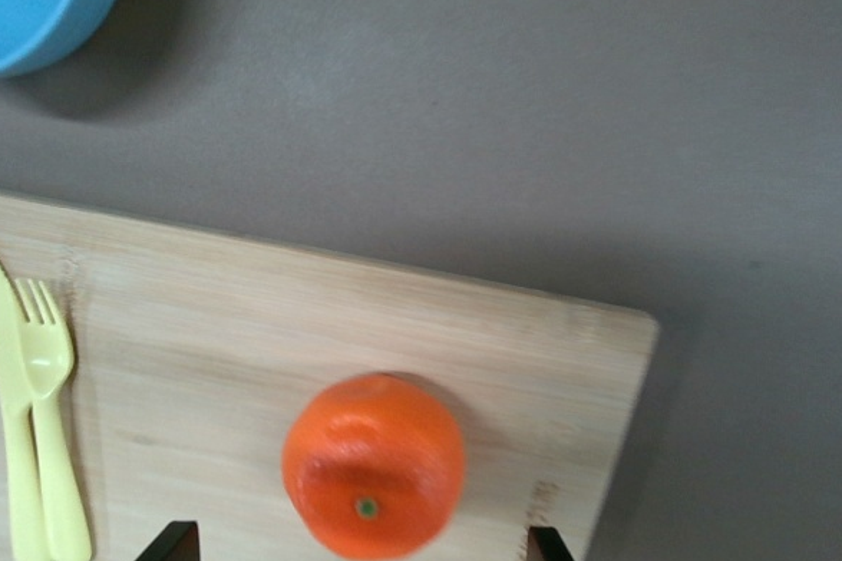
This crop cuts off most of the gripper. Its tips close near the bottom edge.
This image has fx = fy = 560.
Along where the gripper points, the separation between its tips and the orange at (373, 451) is 0.04m.
